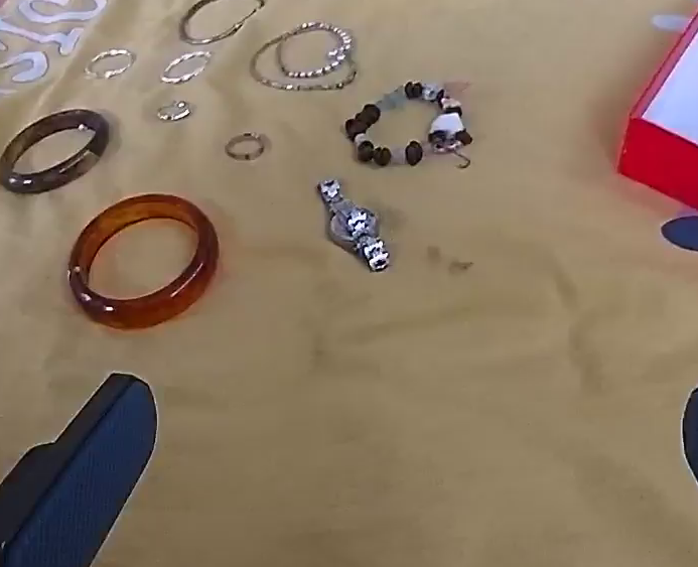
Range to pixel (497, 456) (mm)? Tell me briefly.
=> Estimated at 212 millimeters.
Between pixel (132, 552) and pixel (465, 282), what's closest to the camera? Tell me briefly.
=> The closer one is pixel (132, 552).
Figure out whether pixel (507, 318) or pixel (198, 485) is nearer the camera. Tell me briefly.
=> Pixel (198, 485) sits closer.
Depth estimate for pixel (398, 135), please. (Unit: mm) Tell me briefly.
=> Its depth is about 330 millimeters.
